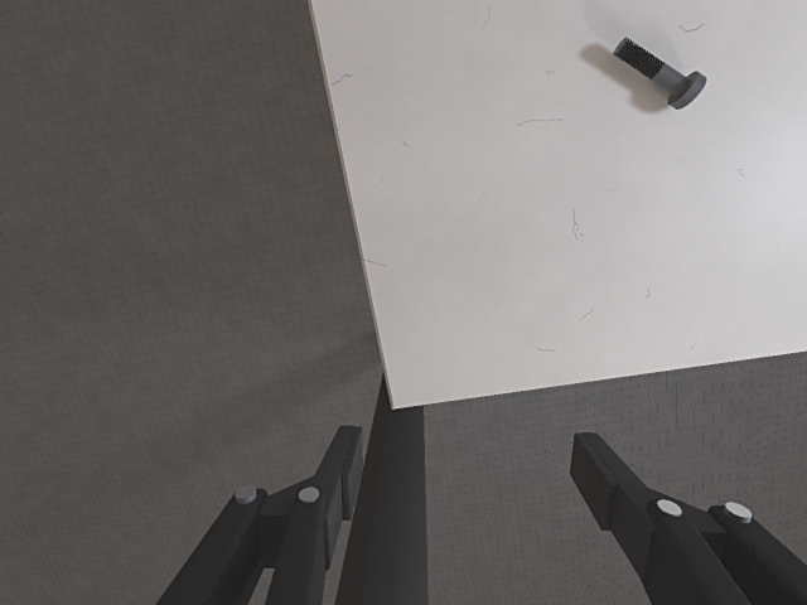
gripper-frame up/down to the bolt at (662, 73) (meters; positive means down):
-0.134
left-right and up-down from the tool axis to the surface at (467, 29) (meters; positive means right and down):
[0.005, -0.157]
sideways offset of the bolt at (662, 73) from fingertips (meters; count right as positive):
0.091
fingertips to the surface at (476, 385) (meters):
0.103
